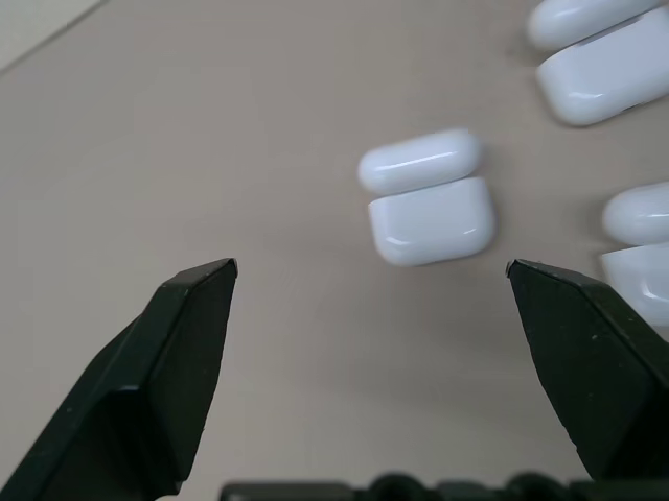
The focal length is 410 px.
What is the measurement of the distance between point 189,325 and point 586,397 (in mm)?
71

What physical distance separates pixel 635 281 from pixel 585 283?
88 millimetres

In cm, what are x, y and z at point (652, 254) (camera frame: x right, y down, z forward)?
(11.1, 0.1, 14.1)

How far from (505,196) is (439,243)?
0.036 meters

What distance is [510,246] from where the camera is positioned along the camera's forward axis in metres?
0.167

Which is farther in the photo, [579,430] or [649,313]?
[649,313]

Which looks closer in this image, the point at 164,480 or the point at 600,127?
the point at 164,480

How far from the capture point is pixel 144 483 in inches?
2.58

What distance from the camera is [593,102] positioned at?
0.511 feet

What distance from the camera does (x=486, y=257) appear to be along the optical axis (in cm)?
16.8

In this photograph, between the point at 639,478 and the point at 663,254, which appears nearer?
the point at 639,478

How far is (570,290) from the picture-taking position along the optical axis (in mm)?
78

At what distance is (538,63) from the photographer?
17.4 centimetres

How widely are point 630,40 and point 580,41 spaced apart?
1.6 cm

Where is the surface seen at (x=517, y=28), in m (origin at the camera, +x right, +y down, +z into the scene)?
(0.081, -0.099, 0.179)

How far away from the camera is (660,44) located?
0.148 meters

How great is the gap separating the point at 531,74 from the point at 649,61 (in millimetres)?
41

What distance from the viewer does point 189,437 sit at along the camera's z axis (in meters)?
0.071

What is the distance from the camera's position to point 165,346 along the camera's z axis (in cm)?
6.3

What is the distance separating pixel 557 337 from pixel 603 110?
119 millimetres

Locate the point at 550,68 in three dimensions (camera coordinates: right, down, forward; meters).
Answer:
(0.086, -0.073, 0.162)
